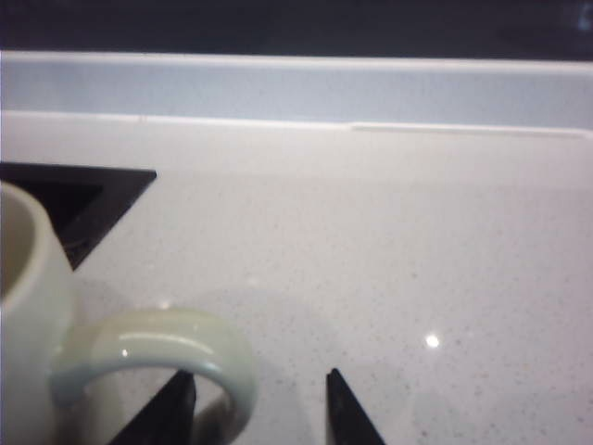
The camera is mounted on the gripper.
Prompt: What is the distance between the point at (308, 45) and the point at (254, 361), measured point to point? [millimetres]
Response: 284mm

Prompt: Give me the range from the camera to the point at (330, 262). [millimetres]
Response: 218mm

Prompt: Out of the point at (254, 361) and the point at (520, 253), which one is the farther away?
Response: the point at (520, 253)

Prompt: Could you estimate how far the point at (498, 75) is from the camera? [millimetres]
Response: 334mm

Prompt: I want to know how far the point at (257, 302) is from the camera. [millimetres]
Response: 194mm

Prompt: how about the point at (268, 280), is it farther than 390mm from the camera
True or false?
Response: false

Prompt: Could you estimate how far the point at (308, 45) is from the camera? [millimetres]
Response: 360mm

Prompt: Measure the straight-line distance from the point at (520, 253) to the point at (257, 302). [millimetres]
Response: 141mm

